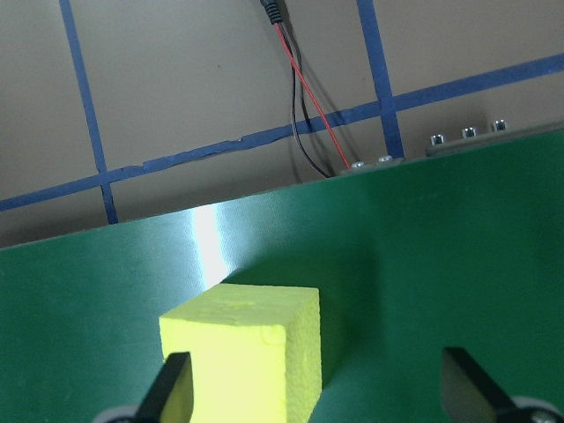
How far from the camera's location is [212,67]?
0.304m

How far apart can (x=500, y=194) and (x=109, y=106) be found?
0.295 meters

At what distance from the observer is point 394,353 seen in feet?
0.699

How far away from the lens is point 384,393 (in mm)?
216

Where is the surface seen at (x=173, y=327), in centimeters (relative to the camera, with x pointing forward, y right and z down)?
(18.4, -5.1, 5.3)

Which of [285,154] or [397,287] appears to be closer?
[397,287]

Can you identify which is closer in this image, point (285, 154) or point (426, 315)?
point (426, 315)

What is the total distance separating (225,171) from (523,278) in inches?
8.10

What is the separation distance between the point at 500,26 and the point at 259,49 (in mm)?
155

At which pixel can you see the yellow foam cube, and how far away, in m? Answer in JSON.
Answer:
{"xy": [242, 352], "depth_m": 0.172}

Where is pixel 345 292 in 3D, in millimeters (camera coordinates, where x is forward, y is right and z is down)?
(218, 32, 43)

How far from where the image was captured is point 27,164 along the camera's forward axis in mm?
367

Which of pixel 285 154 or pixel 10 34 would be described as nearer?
pixel 285 154

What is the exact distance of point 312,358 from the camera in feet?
0.682

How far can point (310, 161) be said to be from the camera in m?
0.270

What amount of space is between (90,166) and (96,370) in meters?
0.167

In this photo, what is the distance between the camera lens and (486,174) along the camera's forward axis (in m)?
0.192

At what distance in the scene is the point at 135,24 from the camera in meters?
0.321
